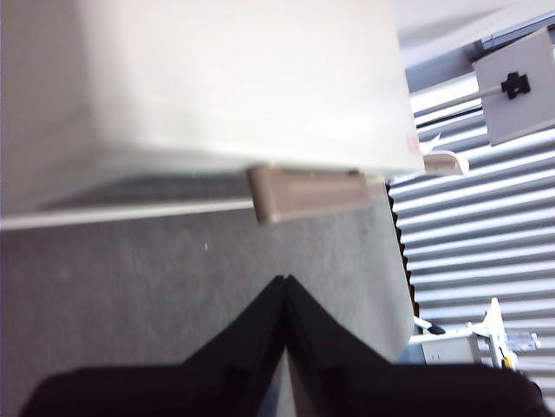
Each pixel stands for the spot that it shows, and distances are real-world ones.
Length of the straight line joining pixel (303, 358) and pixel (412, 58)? about 148.9cm
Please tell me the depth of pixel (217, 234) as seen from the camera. about 42.4cm
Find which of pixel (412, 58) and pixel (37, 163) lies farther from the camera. pixel (412, 58)
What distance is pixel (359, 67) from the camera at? about 29.3cm
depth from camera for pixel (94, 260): about 30.3cm
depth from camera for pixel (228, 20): about 16.1cm
